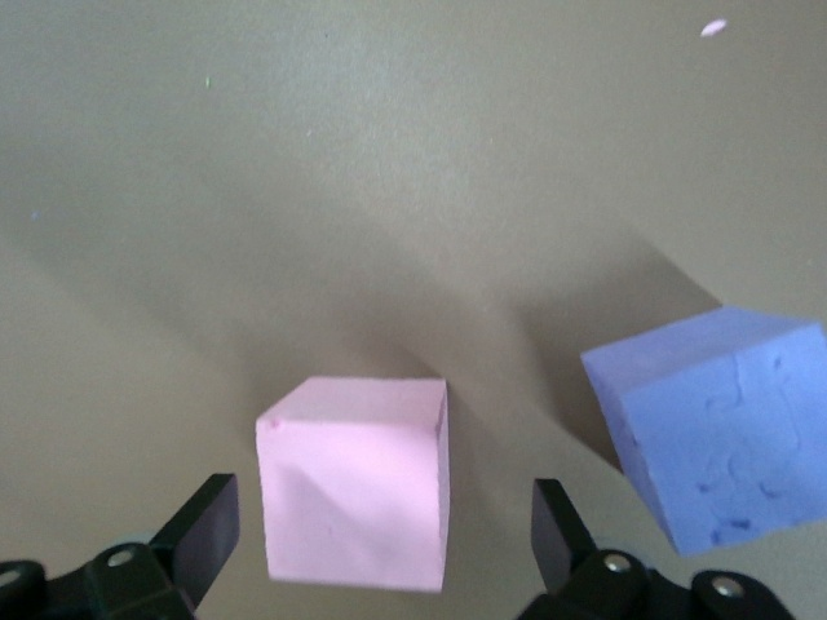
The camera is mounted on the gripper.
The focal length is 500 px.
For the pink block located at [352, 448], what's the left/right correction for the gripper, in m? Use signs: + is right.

-0.012

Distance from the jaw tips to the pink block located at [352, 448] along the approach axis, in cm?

0.7

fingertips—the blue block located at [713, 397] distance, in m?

0.109

